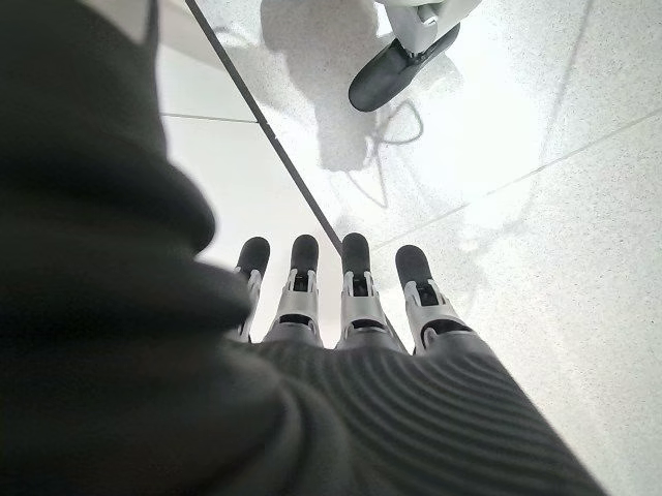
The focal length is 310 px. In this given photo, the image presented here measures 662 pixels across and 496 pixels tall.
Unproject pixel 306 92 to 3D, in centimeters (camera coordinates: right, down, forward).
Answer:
(0.4, -28.1, 55.1)

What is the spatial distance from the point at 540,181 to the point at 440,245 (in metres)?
0.176

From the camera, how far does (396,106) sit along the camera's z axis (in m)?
0.517

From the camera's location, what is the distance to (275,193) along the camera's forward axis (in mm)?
444

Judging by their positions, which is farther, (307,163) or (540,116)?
(307,163)

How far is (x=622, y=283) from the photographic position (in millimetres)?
492

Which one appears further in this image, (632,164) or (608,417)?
(608,417)

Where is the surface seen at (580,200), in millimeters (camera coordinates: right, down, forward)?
(425, -77, 475)

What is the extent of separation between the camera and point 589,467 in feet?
1.975

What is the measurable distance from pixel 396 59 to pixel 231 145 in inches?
10.66

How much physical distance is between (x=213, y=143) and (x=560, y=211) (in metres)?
0.529

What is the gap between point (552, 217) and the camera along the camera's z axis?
1.622ft

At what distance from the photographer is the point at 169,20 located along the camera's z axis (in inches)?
16.23

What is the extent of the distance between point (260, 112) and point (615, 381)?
802 mm

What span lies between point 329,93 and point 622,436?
835mm

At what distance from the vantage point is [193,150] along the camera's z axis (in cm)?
33.0

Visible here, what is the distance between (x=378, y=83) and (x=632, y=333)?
1.930 ft

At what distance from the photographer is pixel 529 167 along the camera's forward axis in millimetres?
484

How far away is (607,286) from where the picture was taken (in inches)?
19.68

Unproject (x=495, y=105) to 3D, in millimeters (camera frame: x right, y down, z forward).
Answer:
(292, -221, 473)
